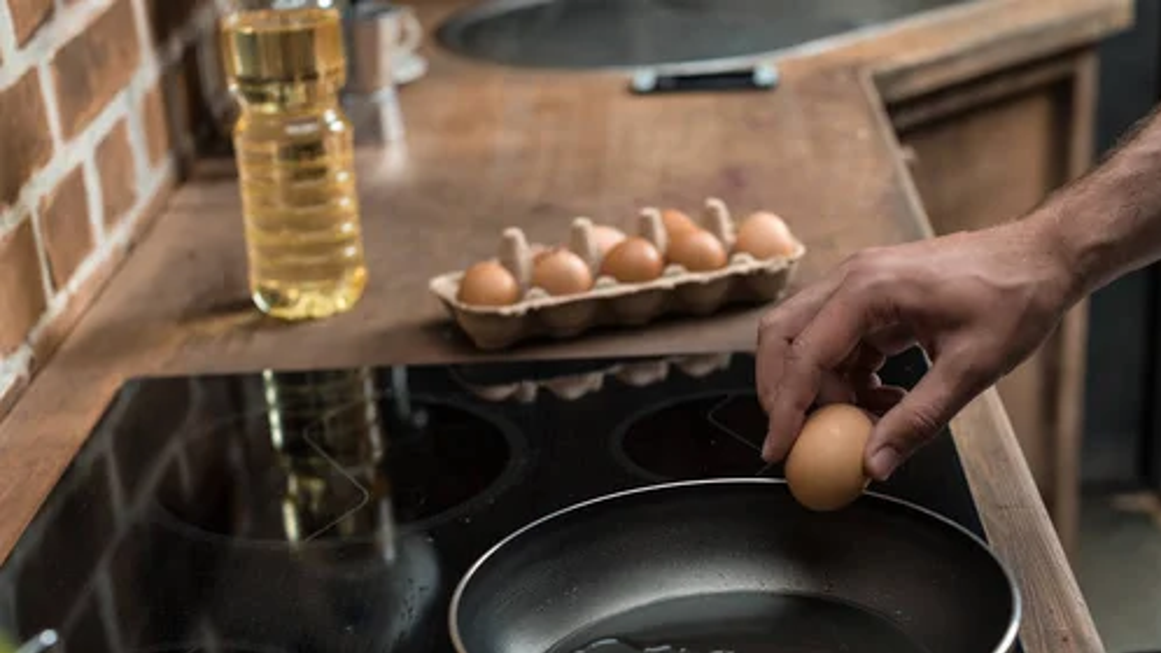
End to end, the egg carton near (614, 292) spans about 0.7ft.
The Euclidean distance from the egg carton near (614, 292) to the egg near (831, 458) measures 1.1ft.
